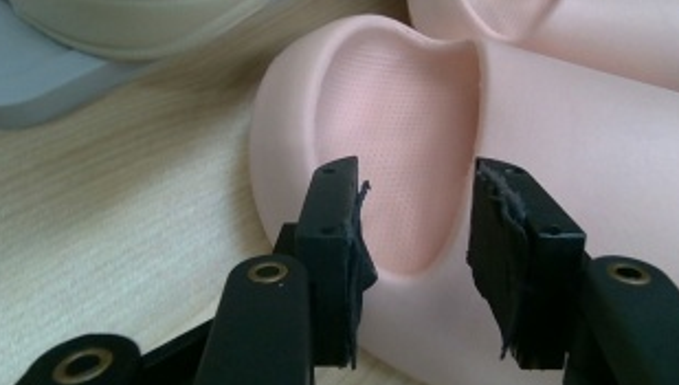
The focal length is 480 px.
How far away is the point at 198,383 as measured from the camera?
0.179 feet

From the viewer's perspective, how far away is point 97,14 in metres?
0.132

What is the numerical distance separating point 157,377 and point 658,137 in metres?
0.129

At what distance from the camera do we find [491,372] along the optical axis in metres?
0.132

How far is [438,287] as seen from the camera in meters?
0.121

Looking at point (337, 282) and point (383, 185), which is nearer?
point (337, 282)

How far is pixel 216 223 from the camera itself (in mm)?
152

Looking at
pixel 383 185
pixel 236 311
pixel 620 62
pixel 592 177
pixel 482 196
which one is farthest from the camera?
pixel 620 62

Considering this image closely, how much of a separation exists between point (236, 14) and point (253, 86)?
0.033 m

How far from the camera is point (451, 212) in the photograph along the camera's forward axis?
132 mm

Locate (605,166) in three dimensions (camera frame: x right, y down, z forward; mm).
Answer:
(69, -7, 119)

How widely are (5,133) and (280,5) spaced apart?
106mm

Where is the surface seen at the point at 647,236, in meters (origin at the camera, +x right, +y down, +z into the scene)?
(0.066, 0.010, 0.098)

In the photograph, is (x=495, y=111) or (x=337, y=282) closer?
(x=337, y=282)

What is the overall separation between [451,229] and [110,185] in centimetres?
10.1

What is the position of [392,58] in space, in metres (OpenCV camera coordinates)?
(0.017, -0.044, 0.155)

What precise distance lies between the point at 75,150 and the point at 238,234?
5.4 centimetres

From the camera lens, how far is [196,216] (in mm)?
151

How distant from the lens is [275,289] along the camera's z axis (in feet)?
0.229

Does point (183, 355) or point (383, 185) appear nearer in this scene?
point (183, 355)

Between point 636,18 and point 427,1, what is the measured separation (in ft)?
0.256

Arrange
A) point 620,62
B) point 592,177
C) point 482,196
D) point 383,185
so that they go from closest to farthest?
1. point 482,196
2. point 592,177
3. point 383,185
4. point 620,62

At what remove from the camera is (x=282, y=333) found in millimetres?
62
